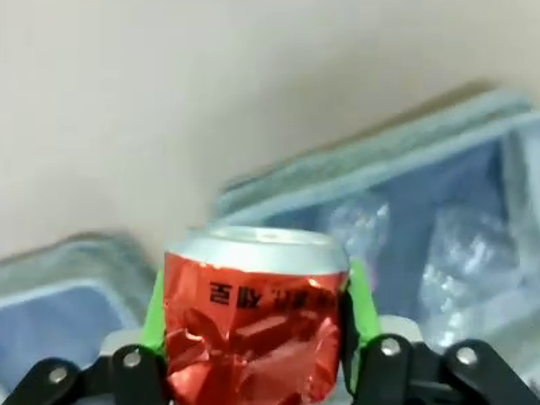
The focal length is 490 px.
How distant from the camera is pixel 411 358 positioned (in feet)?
0.339

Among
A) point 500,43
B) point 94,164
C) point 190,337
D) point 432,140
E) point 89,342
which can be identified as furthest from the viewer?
point 89,342

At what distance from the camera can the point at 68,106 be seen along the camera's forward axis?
1.246 feet

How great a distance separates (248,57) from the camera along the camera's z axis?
1.201 ft

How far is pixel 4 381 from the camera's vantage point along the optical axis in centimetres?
48.1

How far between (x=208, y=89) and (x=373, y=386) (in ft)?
1.033

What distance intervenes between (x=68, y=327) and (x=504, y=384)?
443 millimetres

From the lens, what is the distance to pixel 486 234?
0.411 metres

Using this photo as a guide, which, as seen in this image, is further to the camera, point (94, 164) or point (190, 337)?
point (94, 164)

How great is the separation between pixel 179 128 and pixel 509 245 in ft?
1.013

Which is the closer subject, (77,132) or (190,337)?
(190,337)

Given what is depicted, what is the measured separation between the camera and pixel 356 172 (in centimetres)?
32.7

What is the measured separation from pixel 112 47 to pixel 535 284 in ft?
1.405

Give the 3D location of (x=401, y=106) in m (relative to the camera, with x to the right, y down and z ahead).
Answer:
(0.106, -0.075, 0.379)

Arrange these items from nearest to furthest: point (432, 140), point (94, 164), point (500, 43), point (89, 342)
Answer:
point (432, 140), point (500, 43), point (94, 164), point (89, 342)

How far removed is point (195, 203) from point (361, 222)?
13.9 cm

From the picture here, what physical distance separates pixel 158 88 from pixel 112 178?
8.8 cm

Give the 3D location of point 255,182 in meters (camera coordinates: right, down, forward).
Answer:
(-0.012, -0.016, 0.391)

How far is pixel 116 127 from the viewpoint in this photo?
0.386m

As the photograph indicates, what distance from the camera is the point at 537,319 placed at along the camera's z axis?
41.4 centimetres

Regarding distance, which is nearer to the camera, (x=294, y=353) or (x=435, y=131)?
(x=294, y=353)

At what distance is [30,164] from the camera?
0.398 metres

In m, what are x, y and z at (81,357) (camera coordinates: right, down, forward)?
(-0.190, 0.161, 0.464)
